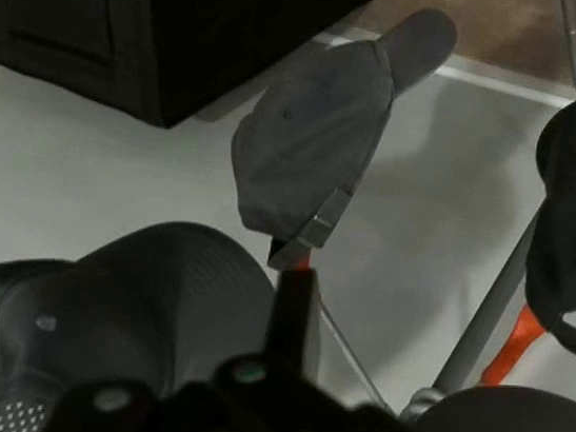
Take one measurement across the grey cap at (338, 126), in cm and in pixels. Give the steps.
Actual size: about 9.7 cm
Opposite edges: (274, 82), (374, 150)
Size in the image = sqrt((374 - 274)^2 + (150 - 82)^2) = 121 px
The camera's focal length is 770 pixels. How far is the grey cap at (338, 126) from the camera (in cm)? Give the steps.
Depth = focal length * actual size / size in the image = 770 * 9.7 / 121 = 61.7 cm
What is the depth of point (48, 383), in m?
0.354
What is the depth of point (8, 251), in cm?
115.0
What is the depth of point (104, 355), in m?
0.390
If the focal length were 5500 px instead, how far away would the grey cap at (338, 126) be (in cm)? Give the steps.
Depth = focal length * actual size / size in the image = 5500 * 9.7 / 121 = 440.9 cm
